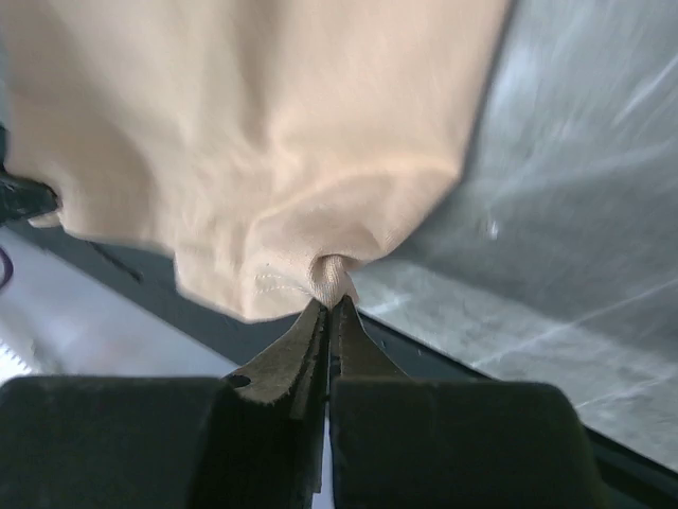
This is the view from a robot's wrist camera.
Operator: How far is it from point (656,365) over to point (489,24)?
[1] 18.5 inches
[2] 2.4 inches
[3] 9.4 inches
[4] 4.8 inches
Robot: [4] 4.8 inches
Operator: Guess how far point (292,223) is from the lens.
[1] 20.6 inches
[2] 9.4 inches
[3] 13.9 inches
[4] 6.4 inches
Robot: [4] 6.4 inches
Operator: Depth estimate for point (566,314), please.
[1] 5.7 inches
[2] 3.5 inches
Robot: [1] 5.7 inches
